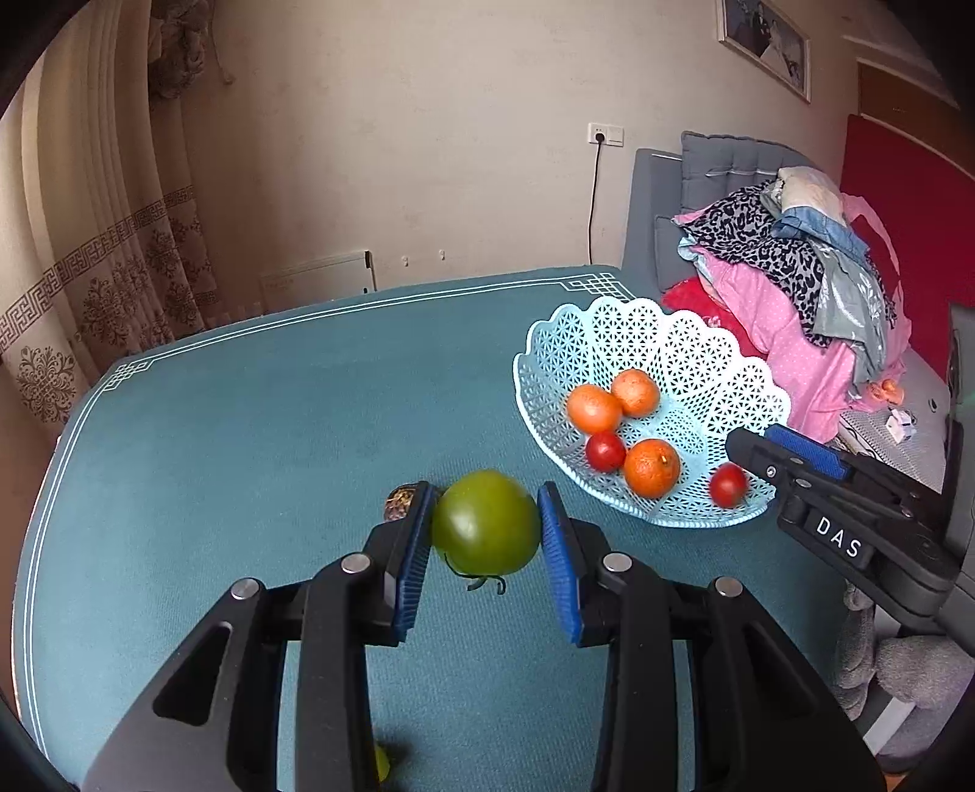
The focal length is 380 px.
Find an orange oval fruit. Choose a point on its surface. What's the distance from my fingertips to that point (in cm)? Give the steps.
Where the fingertips would meet: at (482, 497), depth ~ 13.1 cm
Orange oval fruit: at (594, 410), depth ~ 25.2 cm
Forward = object depth - fingertip depth = 25.2 - 13.1 = 12.1 cm
Right of the fingertips ~ 7.7 cm
Down from the fingertips ~ -2.7 cm
Distance = sqrt(forward**2 + right**2 + down**2) = sqrt(12.1**2 + 7.7**2 + (-2.7)**2) = 14.6 cm
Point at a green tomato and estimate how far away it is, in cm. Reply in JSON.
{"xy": [485, 521], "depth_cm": 10.3}
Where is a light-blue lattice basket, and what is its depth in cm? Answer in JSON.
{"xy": [712, 392], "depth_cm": 28.3}
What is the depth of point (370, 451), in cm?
26.6
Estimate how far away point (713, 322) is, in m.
1.21
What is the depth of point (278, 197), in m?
1.00
